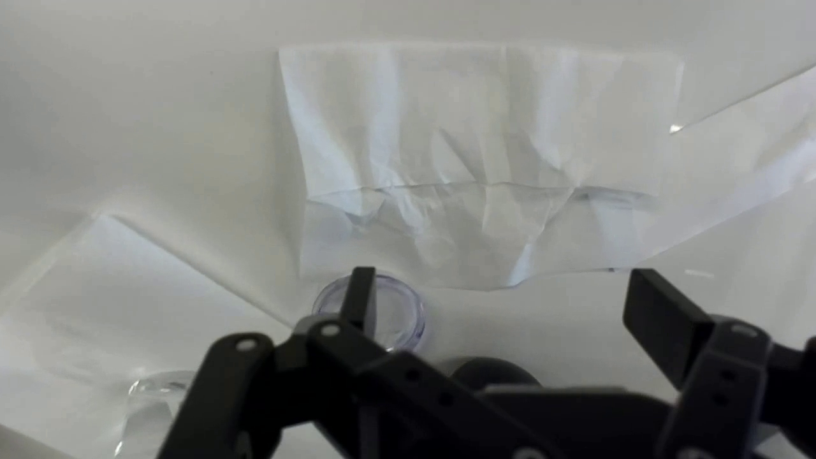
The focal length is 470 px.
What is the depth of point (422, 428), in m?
0.079
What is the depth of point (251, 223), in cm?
29.0
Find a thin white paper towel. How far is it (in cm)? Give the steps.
Position in the image: (474, 142)
Endpoints: (303, 166), (662, 166)
Size in pixels = 662 − 303 = 359 px
Real size ≈ 22.4 cm
Depth = focal length × real size / size in pixels = 470 × 22.4 / 359 = 29.3 cm
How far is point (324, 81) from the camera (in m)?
0.261
